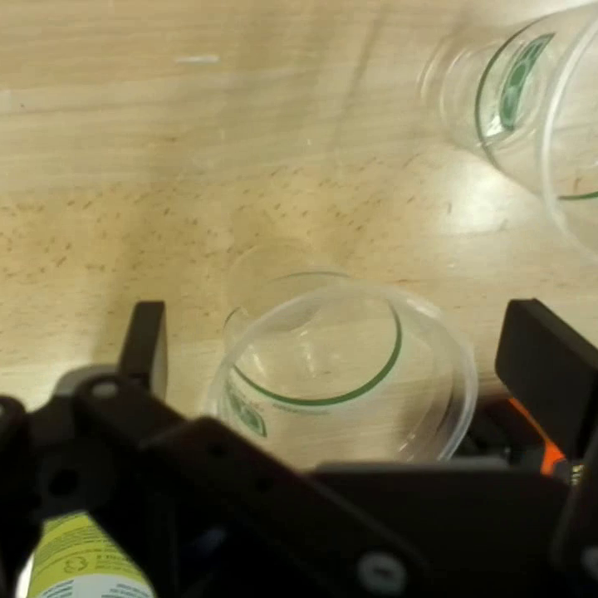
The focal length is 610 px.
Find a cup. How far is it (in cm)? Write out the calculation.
Location: (346, 379)
Edge pixels: (226, 323), (465, 431)
Span in pixels = sqrt((465 - 226)**2 + (431 - 323)**2) = 262 px
True span ~ 14.8 cm
Depth = focal length * true span / span in pixels = 610 * 14.8 / 262 = 34.5 cm
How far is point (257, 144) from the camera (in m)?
0.282
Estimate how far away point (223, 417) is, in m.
0.325
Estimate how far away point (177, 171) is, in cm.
28.2
